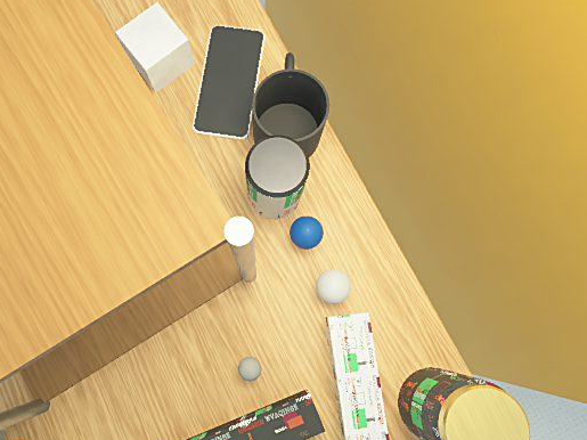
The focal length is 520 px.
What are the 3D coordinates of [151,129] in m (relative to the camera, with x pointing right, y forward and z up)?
(-0.089, 0.314, 0.056)

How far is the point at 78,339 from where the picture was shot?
579 millimetres

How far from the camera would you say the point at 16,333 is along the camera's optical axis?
285mm

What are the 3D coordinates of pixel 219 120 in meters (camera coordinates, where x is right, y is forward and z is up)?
(-0.095, 0.646, 0.126)

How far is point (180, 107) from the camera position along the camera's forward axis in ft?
2.146

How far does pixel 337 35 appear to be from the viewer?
1091 mm

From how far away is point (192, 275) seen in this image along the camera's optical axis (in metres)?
0.602

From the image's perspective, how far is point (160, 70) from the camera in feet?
2.023

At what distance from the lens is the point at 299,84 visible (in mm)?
605

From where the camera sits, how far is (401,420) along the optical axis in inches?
23.64

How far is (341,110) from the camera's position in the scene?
1287mm

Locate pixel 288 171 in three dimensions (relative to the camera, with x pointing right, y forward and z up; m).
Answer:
(-0.006, 0.521, 0.049)
